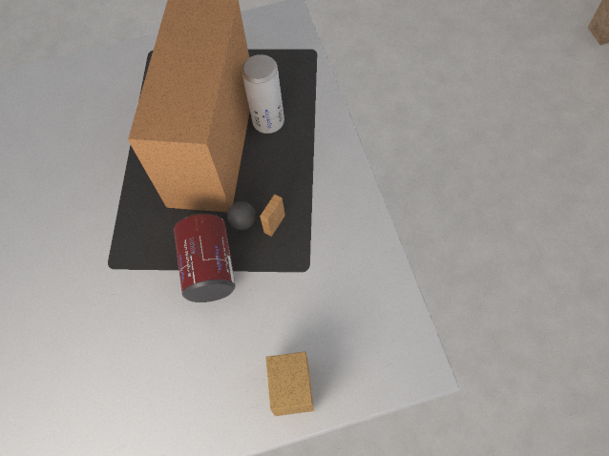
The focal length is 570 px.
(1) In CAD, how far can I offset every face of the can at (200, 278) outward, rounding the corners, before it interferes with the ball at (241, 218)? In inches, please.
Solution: 0.3
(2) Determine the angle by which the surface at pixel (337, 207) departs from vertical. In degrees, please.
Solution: 90
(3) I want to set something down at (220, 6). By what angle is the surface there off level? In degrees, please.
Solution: 0
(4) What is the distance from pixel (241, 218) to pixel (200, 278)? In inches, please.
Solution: 4.7
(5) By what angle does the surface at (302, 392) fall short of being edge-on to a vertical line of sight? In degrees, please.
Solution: 90
